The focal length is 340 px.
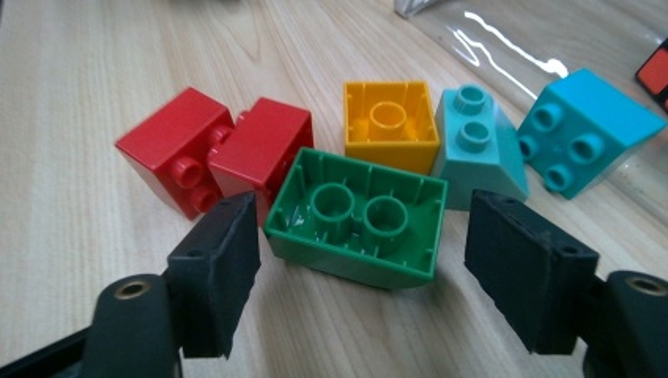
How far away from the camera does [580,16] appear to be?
18.9 centimetres

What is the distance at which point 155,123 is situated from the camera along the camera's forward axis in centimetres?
10.8

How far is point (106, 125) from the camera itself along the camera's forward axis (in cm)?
15.2

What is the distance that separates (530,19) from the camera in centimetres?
18.9

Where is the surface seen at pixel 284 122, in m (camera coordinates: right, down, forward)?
(-0.016, -0.021, 0.109)

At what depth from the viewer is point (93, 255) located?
0.389 ft

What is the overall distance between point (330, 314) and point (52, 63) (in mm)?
190

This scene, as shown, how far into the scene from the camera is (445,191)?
0.10 meters

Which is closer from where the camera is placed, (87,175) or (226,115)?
(226,115)

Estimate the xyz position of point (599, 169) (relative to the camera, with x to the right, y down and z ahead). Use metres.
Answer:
(0.087, -0.006, 0.111)

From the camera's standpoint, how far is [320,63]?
0.17 meters

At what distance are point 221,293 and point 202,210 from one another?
62 millimetres

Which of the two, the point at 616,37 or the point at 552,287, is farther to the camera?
the point at 616,37

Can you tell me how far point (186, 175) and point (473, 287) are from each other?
3.88 inches

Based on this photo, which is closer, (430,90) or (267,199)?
(267,199)

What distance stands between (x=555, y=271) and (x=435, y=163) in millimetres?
58

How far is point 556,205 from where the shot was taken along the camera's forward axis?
0.13 metres
